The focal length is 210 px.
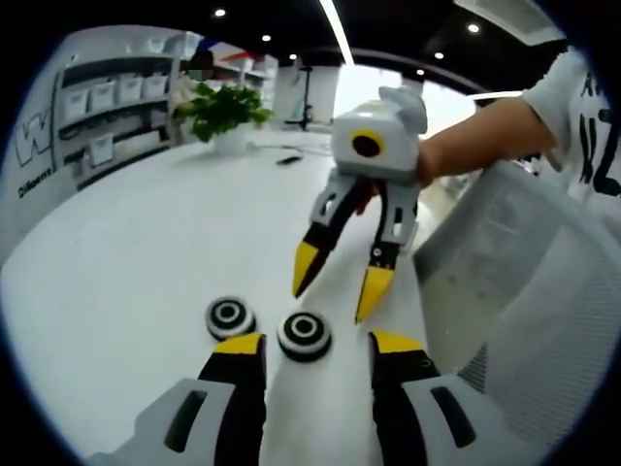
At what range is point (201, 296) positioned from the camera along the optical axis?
0.591 ft

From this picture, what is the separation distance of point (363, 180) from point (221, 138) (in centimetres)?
69.8

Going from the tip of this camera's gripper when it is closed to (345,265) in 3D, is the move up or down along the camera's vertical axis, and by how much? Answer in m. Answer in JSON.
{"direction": "up", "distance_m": 0.026}

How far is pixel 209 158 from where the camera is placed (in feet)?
2.19

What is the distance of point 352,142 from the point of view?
147 millimetres

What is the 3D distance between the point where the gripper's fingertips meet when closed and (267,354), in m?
0.06

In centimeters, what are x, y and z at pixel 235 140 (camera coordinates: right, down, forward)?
(-30.6, -37.5, 68.2)

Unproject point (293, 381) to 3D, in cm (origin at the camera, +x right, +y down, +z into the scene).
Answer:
(-1.6, 10.6, 12.7)

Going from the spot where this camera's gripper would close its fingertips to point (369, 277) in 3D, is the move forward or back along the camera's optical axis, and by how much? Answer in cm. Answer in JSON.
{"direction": "forward", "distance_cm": 3.9}

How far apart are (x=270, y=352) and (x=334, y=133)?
0.606 feet

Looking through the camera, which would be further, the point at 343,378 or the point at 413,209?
the point at 413,209

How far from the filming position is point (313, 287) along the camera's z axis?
0.21m

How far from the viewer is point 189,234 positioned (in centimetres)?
26.4

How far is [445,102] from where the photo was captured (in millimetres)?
3450

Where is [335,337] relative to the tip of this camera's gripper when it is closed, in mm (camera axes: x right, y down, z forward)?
(14, 27, 48)

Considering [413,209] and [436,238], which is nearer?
[413,209]

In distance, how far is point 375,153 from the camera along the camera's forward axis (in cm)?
15.0

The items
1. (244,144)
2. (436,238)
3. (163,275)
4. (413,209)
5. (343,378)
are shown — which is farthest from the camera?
(244,144)

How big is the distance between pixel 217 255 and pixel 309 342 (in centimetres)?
16.0

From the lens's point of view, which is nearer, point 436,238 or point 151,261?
point 151,261

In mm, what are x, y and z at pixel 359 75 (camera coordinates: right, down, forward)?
(1057, -3921, 3734)

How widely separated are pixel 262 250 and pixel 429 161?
226 millimetres

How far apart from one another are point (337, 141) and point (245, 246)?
0.570ft

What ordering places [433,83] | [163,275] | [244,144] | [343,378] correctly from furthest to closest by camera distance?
[433,83]
[244,144]
[163,275]
[343,378]

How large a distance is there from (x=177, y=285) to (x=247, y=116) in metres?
0.67

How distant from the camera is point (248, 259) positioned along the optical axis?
0.24 metres

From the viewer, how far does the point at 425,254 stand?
265 millimetres
